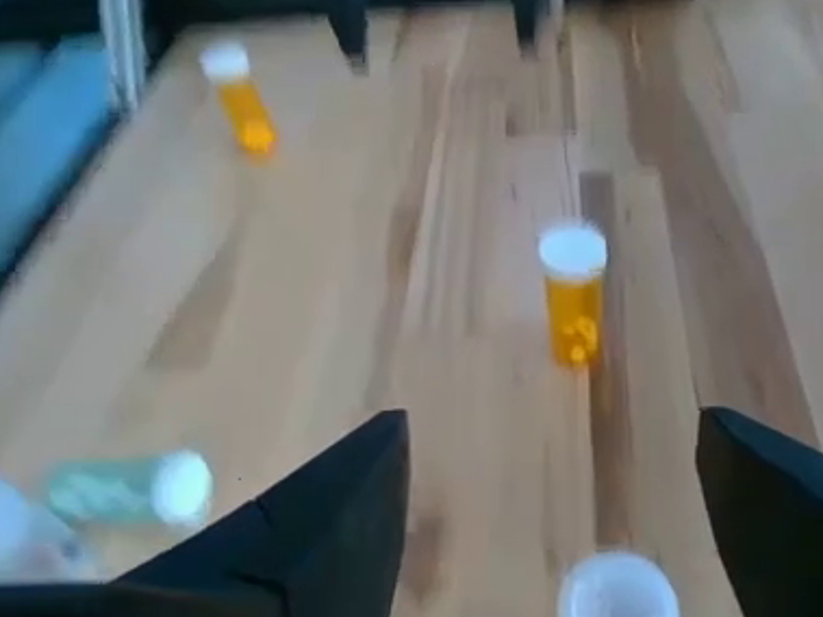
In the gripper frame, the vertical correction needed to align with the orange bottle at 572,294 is 3.1 centimeters down.
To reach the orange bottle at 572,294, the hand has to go right.
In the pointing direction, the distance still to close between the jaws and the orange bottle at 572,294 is 16.2 centimeters.
